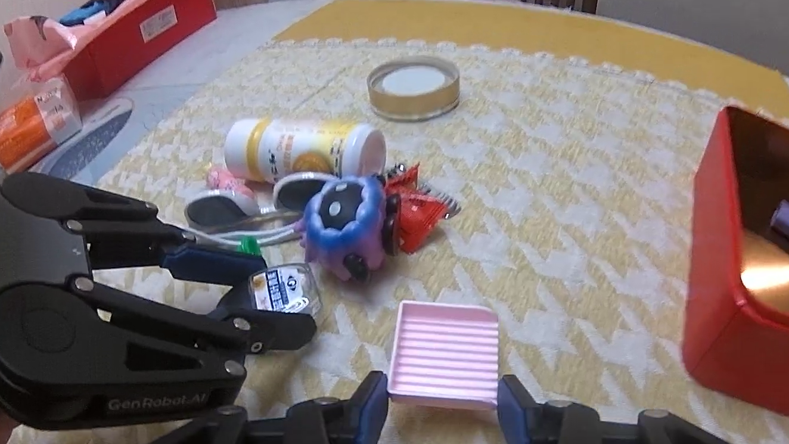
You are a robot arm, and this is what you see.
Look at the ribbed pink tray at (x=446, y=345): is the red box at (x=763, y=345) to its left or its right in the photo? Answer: Right
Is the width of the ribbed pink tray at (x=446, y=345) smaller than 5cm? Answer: Yes
